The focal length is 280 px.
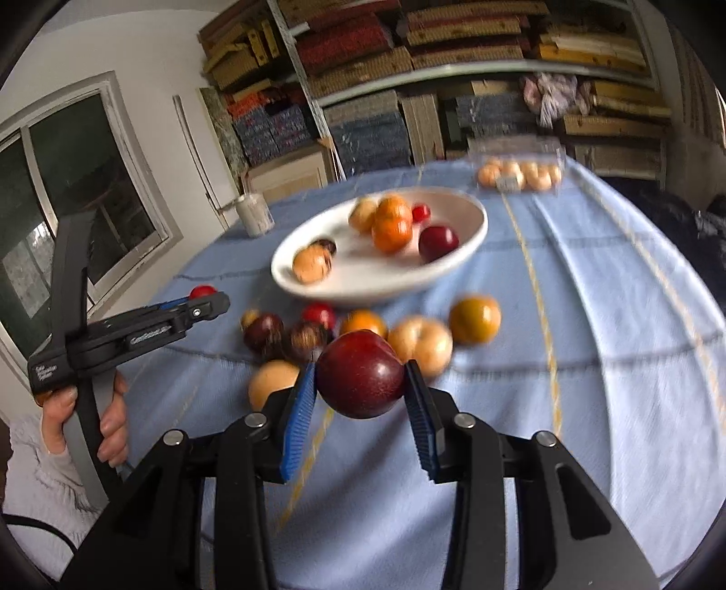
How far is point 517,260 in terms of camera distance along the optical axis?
0.825 ft

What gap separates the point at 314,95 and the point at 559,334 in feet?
4.95

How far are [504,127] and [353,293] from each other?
50.87 inches

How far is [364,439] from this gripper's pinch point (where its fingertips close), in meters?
0.06

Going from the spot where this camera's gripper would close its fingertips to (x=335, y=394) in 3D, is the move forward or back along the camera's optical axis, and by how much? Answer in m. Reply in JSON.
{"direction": "back", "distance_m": 0.023}

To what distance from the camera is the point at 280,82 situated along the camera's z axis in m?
1.39

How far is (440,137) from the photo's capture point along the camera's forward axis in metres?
1.18

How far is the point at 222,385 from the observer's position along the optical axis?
9.40 inches

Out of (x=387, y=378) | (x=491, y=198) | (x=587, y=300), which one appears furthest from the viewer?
(x=491, y=198)

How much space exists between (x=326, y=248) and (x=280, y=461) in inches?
11.51

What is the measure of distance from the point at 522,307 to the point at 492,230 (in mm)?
139

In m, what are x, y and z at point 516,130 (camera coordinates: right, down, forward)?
(0.735, -0.781, 0.971)

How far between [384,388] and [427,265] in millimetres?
195

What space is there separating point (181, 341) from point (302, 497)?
29.2cm

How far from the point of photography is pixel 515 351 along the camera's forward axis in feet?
0.58

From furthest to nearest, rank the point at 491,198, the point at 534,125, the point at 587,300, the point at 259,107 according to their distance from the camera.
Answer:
the point at 259,107 > the point at 534,125 > the point at 491,198 > the point at 587,300

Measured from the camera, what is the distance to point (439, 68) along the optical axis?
905 millimetres

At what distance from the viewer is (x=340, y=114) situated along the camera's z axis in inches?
48.24

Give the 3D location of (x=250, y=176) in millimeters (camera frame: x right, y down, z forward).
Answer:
(-664, -747, 1503)

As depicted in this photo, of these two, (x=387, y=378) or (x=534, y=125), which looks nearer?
(x=387, y=378)

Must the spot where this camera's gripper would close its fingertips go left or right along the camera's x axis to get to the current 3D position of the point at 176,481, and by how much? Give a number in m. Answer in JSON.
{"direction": "left", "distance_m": 0.045}

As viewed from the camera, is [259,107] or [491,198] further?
[259,107]

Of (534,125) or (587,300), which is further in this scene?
(534,125)

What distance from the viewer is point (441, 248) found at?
25.6 centimetres

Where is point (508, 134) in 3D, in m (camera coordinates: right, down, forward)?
(0.699, -0.767, 0.994)

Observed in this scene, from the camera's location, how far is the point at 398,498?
0.12 metres

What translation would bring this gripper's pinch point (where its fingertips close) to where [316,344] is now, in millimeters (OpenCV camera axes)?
(-33, -2, 79)
